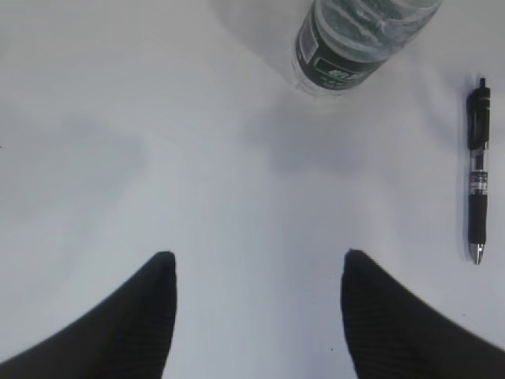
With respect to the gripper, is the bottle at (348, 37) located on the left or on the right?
right
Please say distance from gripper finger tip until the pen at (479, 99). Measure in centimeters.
about 25.9cm
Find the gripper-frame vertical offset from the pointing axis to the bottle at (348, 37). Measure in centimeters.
up: 6.8cm
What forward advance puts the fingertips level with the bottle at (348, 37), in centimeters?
about 11.0cm
